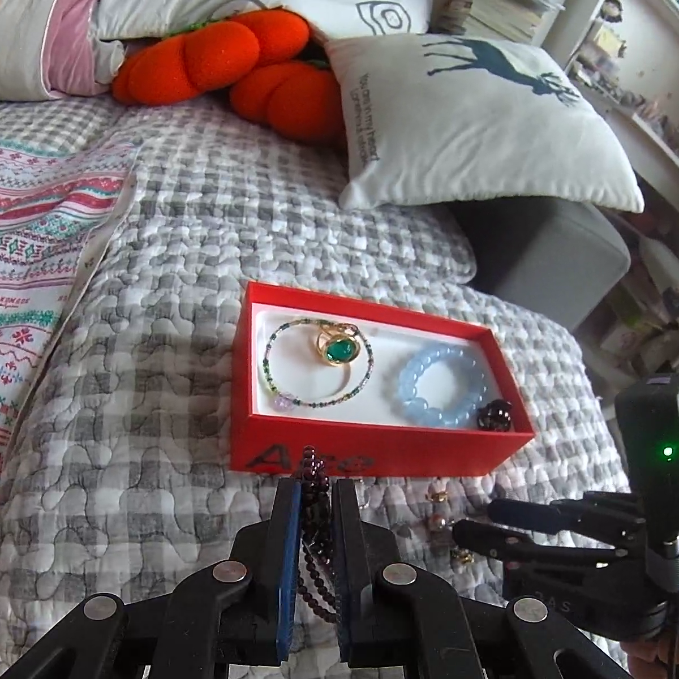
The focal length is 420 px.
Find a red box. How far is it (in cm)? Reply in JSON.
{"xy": [265, 444], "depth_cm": 20.2}
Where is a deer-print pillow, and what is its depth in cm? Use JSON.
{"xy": [447, 117], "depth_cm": 40.3}
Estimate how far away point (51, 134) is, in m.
0.452
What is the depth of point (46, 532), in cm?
16.8
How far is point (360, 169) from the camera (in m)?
0.450
